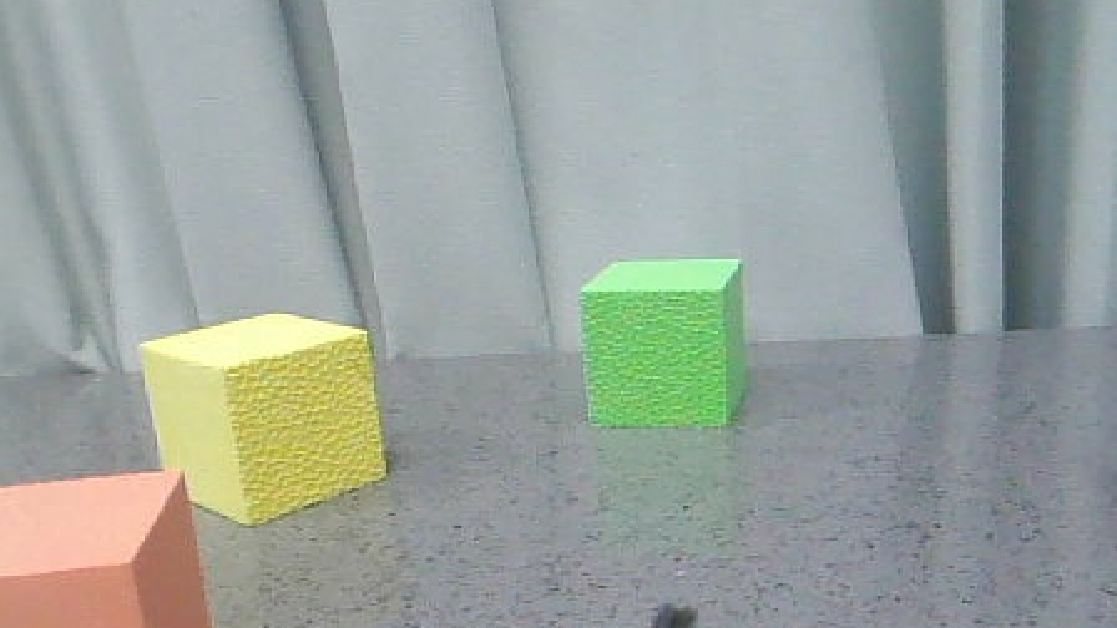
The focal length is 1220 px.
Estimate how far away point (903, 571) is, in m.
0.378
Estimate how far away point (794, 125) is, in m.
0.614
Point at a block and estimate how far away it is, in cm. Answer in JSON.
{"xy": [265, 399], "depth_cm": 43.8}
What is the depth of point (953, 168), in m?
0.627
